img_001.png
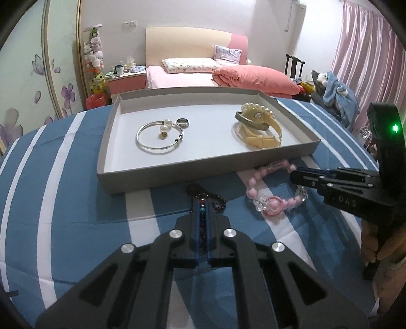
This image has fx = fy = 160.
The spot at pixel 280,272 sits 5 cm from the camera.
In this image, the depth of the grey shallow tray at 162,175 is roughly 15 cm.
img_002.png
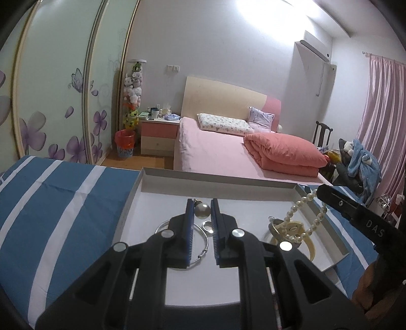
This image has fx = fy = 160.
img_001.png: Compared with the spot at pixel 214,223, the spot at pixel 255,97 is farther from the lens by 26 cm.
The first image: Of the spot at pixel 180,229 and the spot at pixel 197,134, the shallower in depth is the spot at pixel 180,229.
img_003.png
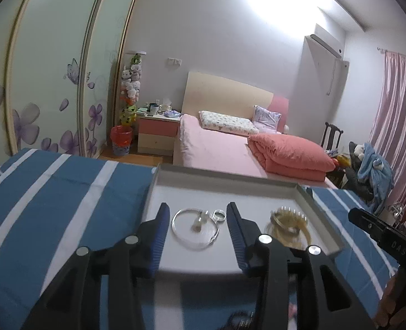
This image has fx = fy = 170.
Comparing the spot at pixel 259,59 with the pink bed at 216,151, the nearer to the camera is the pink bed at 216,151.
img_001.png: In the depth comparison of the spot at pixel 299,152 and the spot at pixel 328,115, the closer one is the spot at pixel 299,152.
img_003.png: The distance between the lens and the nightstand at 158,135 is 187 cm.
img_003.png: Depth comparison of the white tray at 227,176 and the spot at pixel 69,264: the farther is the white tray at 227,176.
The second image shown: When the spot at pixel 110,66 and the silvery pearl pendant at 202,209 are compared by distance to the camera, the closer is the silvery pearl pendant at 202,209.
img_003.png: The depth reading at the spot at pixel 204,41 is 173 cm.
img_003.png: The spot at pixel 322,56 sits 190 cm from the camera.
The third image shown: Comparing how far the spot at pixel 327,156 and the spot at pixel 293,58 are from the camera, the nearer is the spot at pixel 327,156.
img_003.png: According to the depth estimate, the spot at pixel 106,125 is 181 cm from the camera.
